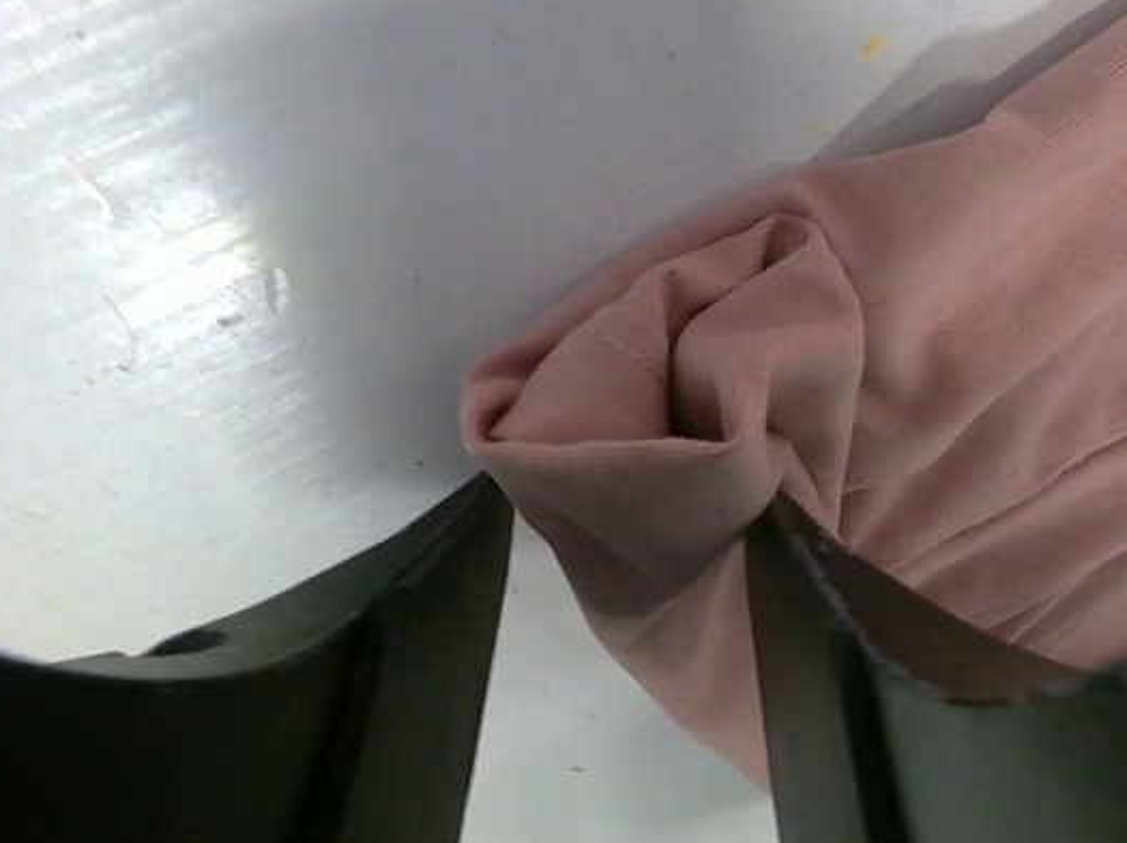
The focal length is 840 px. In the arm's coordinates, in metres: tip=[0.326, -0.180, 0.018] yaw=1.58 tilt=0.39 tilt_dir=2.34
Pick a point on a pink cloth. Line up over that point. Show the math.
Pink cloth: at (1033, 350)
Where the gripper would land: (626, 493)
Gap right in the image ≈ 0.074 m
Gap up in the image ≈ 0.020 m
Image right, in the arm's axes = (cos(yaw), sin(yaw)) = (cos(1.58), sin(1.58)) = (-0.009, 1.000)
Image up, in the arm's axes = (-sin(yaw), cos(yaw)) = (-1.000, -0.009)
Move = gap right · image right + gap up · image up = 0.074 · (-0.009, 1.000) + 0.020 · (-1.000, -0.009) = (-0.021, 0.074) m
Target = tip + move = (0.326, -0.180) + (-0.021, 0.074) = (0.305, -0.106) m
Length of the move = √((-0.021)² + 0.074²) = 0.077 m
Lined up to begin with (within 0.02 m)? 0.077 ≥ 0.02, so no
